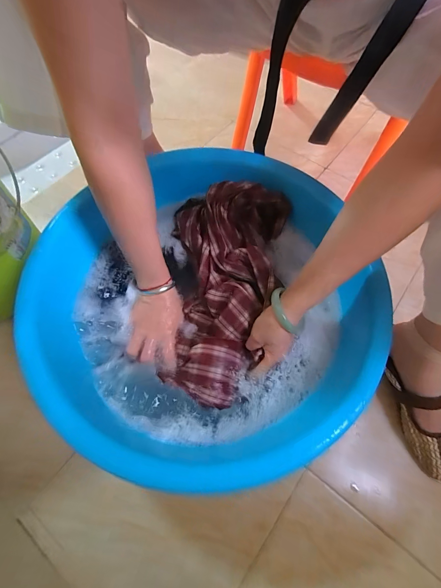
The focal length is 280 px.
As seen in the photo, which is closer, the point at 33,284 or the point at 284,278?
the point at 33,284

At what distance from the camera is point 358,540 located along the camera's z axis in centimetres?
39.2

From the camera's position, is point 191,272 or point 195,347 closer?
point 195,347

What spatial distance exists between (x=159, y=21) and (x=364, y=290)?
0.461 metres

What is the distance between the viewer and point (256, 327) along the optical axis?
0.399 meters

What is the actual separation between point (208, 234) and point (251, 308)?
0.475 ft

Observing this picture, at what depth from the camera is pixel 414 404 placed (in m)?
0.423

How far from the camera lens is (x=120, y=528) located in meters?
0.412

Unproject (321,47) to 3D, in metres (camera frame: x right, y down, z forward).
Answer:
(0.141, -0.343, 0.384)

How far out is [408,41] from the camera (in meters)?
0.302

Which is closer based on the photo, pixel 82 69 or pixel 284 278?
pixel 82 69

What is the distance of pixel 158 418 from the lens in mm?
364

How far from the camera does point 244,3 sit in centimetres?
35.6

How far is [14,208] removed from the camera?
1.462 feet

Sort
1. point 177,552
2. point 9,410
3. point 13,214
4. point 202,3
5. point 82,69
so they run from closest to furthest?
point 82,69 → point 202,3 → point 177,552 → point 13,214 → point 9,410

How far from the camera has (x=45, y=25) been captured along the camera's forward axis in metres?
0.213

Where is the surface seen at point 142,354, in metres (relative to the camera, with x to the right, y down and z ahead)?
(-0.125, 0.097, 0.443)

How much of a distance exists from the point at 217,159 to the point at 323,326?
13.57 inches

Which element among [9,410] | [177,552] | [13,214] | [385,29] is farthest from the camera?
[9,410]

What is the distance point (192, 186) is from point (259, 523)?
561mm

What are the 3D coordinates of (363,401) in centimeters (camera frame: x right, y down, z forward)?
(16.3, 12.2, 31.4)

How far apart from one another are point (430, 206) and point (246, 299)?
243 millimetres

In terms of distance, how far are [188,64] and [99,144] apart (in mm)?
797
